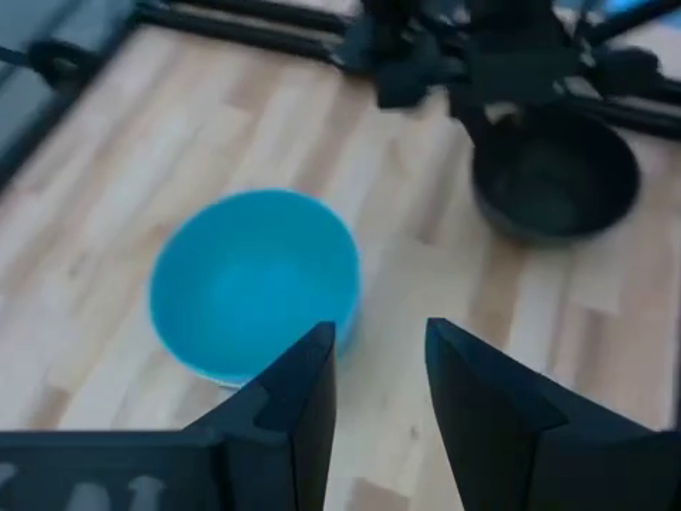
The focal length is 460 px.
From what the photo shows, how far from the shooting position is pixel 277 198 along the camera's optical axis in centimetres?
35.7

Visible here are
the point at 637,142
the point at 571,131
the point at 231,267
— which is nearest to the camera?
the point at 231,267

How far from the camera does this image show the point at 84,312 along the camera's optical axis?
45.4 centimetres

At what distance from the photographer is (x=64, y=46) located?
1.911ft

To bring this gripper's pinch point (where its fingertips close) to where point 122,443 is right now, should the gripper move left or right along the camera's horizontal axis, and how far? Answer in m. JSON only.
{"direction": "left", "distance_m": 0.026}

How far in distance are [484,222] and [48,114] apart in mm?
544

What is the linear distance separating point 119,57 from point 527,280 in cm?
60.1

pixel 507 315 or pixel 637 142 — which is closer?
pixel 507 315

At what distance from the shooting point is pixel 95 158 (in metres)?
0.549

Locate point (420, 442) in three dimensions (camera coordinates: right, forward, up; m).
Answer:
(0.067, 0.383, -0.156)

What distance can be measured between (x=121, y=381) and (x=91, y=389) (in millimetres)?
28

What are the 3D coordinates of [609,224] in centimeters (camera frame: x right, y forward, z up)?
(23.2, 39.6, 2.6)

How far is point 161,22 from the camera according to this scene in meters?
0.650

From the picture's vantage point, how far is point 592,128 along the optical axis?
445 millimetres

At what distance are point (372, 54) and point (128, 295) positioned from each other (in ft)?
1.305

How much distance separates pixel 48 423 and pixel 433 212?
0.420 metres

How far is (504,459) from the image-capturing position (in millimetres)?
67

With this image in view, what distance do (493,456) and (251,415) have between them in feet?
0.124

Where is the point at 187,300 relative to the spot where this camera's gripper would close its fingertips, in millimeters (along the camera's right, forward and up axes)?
(-125, 237, -14)

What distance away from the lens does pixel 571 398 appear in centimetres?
6.6

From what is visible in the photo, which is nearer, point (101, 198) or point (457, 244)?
point (457, 244)

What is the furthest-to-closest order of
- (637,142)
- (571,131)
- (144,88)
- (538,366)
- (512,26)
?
1. (144,88)
2. (637,142)
3. (571,131)
4. (538,366)
5. (512,26)

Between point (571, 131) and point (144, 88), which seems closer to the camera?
point (571, 131)

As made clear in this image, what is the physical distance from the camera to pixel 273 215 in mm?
365

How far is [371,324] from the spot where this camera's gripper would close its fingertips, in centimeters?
32.9

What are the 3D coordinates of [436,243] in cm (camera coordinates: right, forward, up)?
(9.8, 47.1, 1.2)

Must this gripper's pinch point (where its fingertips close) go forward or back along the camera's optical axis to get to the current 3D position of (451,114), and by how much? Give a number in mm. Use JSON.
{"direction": "forward", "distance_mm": 231}
